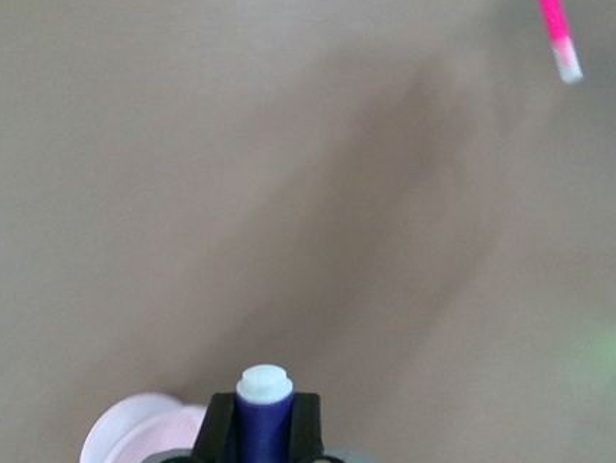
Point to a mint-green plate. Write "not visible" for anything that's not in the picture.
not visible
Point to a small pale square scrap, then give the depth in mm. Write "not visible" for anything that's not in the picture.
not visible
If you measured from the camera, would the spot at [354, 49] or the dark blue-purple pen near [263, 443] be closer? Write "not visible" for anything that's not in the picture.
the dark blue-purple pen near [263, 443]
